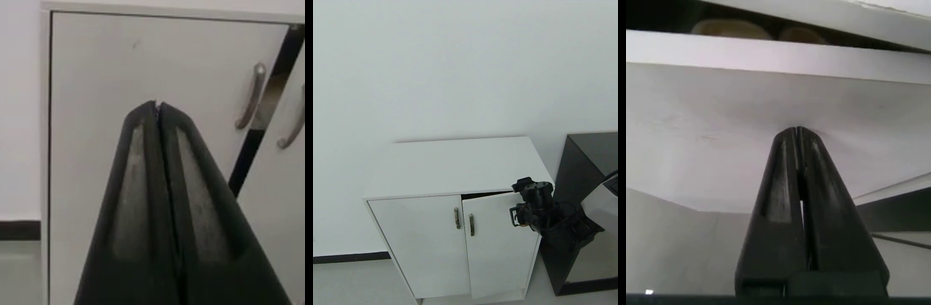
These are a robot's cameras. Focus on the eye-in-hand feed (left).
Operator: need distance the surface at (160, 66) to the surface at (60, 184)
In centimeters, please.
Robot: Looks like 18.8 cm.
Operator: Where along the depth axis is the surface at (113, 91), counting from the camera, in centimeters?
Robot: That's 46.2 cm.
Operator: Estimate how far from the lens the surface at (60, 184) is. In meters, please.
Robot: I'd estimate 0.539 m.
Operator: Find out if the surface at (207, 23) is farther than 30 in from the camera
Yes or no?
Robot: no
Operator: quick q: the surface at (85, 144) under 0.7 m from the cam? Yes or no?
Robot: yes
